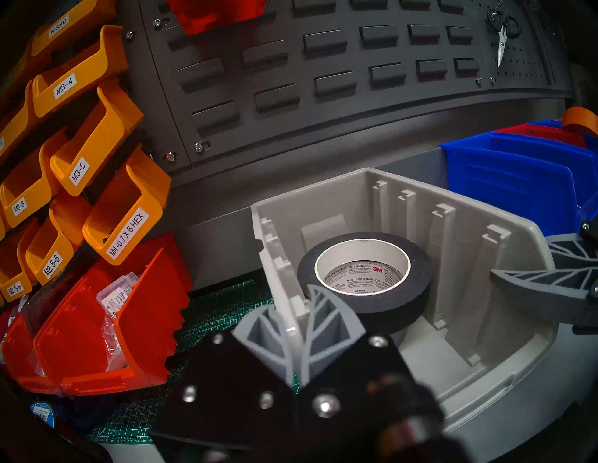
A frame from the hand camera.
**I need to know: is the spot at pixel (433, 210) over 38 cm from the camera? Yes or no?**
no

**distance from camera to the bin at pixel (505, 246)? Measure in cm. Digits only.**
12.2

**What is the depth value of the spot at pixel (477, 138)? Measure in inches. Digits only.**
11.0

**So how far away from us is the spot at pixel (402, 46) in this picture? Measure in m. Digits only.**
0.251

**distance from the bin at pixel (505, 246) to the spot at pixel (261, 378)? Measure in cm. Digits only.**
15.4

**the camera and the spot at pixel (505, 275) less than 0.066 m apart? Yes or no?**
no

